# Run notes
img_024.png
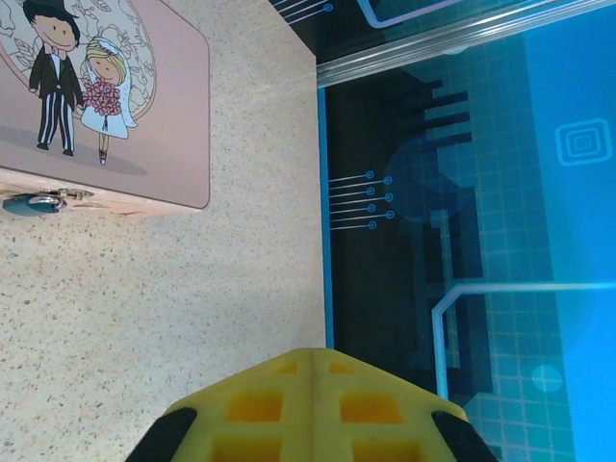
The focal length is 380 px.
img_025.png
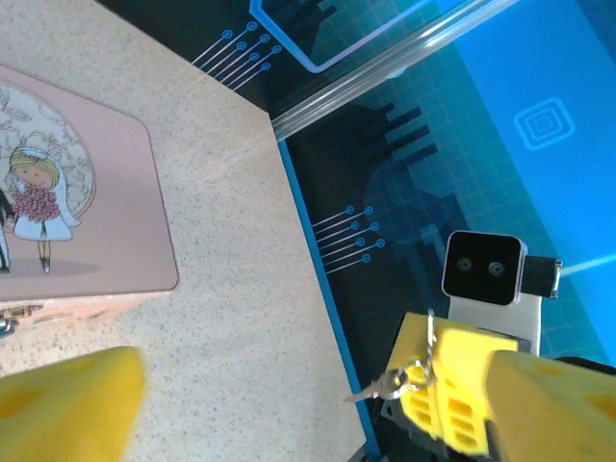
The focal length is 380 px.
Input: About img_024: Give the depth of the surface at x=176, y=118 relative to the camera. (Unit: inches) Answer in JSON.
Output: {"value_in": 12.6}
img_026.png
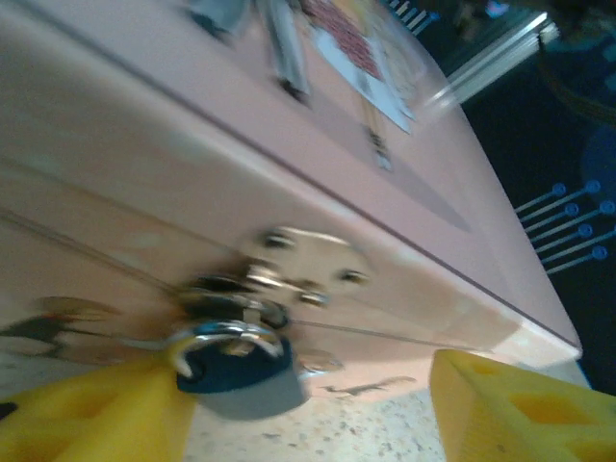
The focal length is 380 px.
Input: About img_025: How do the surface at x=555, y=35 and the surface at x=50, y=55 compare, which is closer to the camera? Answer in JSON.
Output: {"value": "surface at x=50, y=55"}
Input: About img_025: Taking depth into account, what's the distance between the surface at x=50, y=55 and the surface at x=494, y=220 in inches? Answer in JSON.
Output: {"value_in": 27.2}
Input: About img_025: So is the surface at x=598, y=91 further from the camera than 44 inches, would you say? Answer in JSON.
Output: {"value": false}
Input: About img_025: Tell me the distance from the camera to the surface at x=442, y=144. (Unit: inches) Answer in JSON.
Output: {"value_in": 28.6}
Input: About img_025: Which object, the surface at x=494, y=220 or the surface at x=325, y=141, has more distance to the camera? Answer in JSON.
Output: {"value": "surface at x=325, y=141"}
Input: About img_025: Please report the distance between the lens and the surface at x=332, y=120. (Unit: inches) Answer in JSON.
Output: {"value_in": 33.6}
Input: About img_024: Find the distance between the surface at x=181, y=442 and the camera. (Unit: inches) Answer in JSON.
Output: {"value_in": 2.1}
